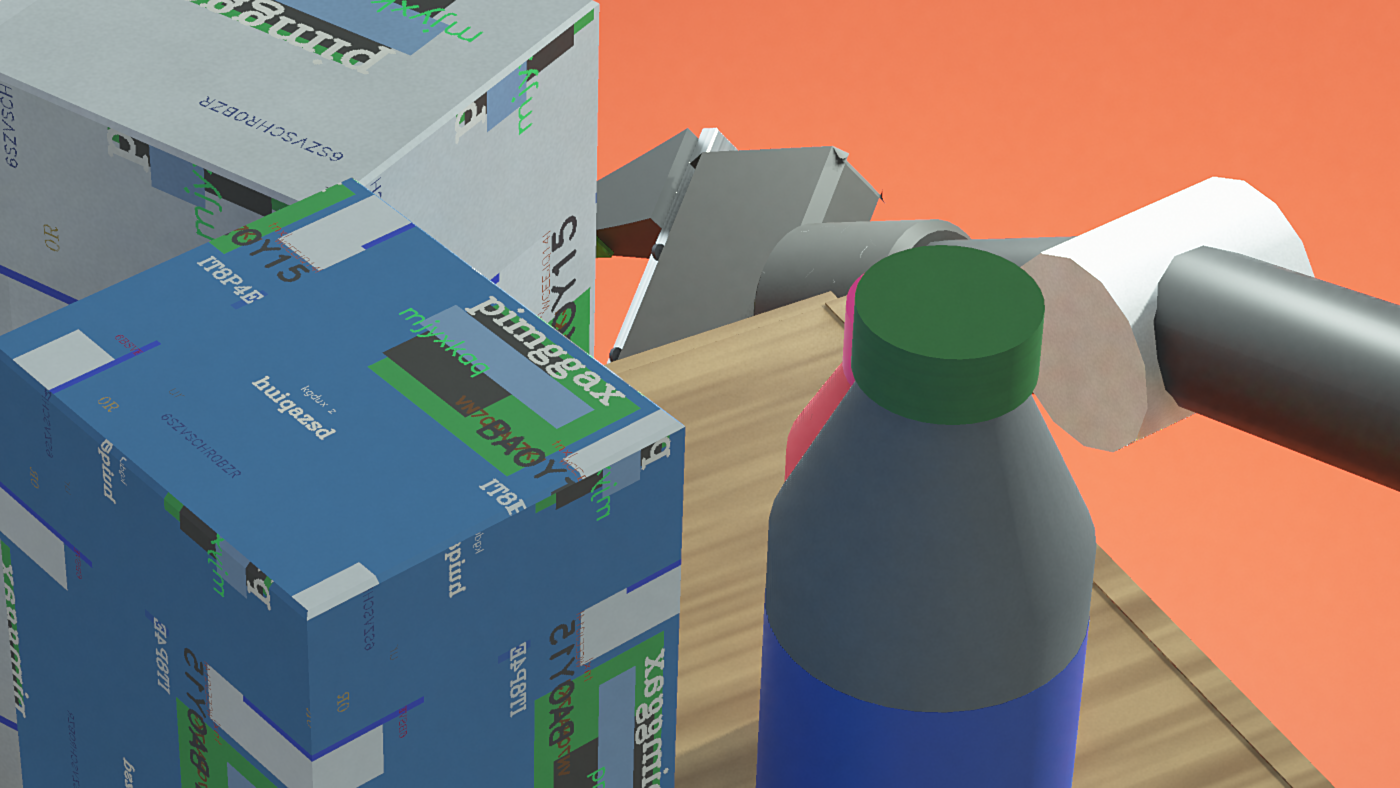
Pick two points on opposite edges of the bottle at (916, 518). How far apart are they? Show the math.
Real size ~ 5.3 cm
Edges: (770, 512), (1094, 527)
Size in pixels = sqrt((1094 - 770)**2 + (527 - 512)**2) = 324 px
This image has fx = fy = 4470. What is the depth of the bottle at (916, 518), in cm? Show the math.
Distance from the camera = focal length * real size / size in pixels = 4470 * 5.3 / 324 = 73.1 cm
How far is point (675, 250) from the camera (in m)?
1.238
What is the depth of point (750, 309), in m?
1.206
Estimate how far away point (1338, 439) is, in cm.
103.2
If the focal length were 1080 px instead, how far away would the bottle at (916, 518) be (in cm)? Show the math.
Distance from the camera = focal length * real size / size in pixels = 1080 * 5.3 / 324 = 17.7 cm
